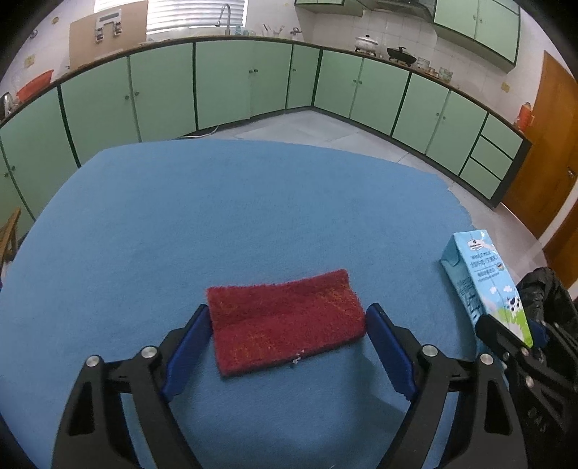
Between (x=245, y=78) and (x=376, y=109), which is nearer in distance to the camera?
(x=245, y=78)

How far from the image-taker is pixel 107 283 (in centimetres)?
11.7

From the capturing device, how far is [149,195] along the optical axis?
0.590 ft

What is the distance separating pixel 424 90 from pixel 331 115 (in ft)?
3.301

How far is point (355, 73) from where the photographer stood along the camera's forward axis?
59.72 inches

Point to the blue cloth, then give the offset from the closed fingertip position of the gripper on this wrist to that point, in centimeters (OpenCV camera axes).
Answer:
(216, 216), offset (-5.8, -5.8, 3.9)

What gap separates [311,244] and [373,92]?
6.818 ft

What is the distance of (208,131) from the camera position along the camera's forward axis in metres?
1.418

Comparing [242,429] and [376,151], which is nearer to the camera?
[242,429]

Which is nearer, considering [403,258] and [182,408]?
[182,408]

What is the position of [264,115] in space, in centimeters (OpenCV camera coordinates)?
(-23.4, -119.4, 177.9)

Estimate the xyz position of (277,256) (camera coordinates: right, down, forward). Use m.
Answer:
(-0.008, 0.008, 0.151)

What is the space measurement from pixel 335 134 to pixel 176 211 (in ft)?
5.823

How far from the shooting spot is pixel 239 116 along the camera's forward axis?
1507 millimetres

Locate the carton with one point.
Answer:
(484,281)

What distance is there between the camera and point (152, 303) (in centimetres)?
11.6

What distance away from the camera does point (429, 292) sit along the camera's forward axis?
0.144m

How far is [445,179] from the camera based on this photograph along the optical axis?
1446 millimetres

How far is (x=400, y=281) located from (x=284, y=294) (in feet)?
0.300
